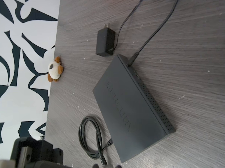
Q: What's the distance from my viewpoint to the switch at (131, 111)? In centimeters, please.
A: 20.6
